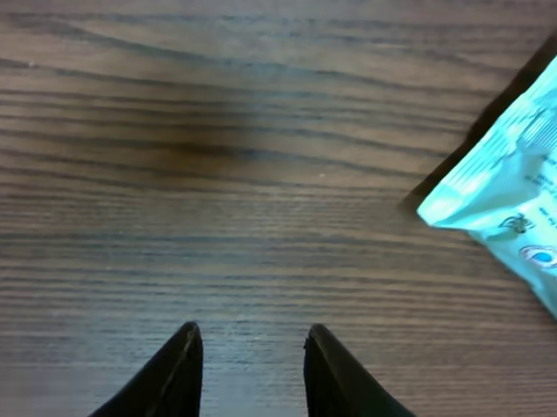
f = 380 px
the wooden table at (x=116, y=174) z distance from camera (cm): 13
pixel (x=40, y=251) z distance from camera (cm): 14
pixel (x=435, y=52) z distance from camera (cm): 15
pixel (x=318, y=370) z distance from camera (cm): 8
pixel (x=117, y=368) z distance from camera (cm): 15
